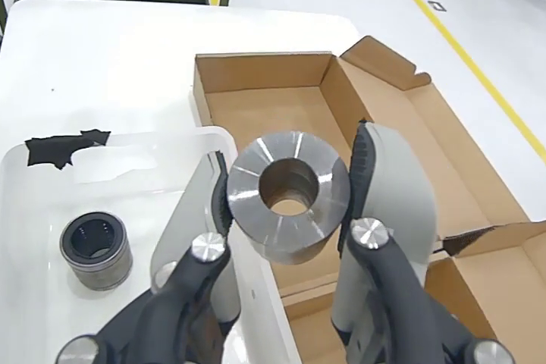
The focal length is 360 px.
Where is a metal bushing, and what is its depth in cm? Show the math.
Pixel: (288, 186)
Endpoints: (253, 142), (326, 241)
Apparent size = √((326 − 253)² + (241 − 142)²) = 123 px
Physical size ≈ 3.9 cm
Distance from the camera = focal length × physical size / apparent size = 360 × 3.9 / 123 = 11.4 cm
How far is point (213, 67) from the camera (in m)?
0.488
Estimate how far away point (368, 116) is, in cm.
49.3
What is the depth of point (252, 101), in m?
0.533
